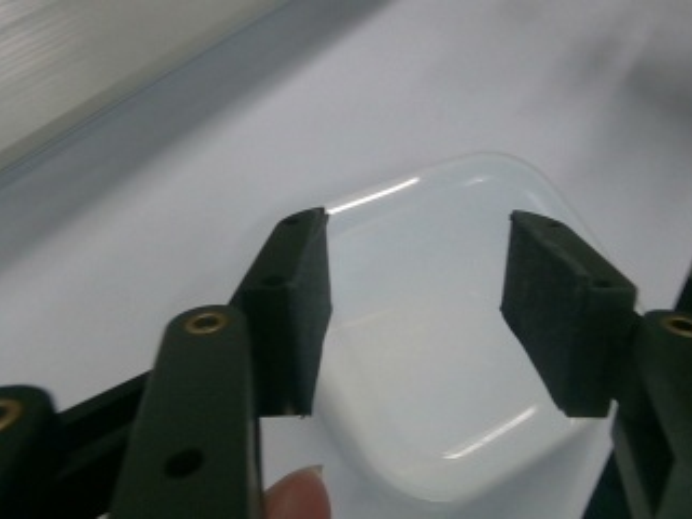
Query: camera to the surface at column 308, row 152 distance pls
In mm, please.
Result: 269
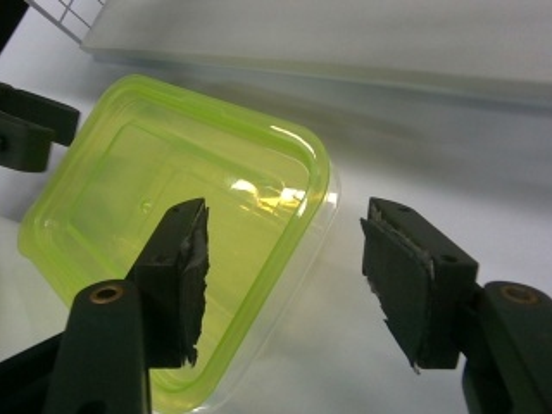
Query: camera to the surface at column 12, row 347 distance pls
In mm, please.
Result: 169
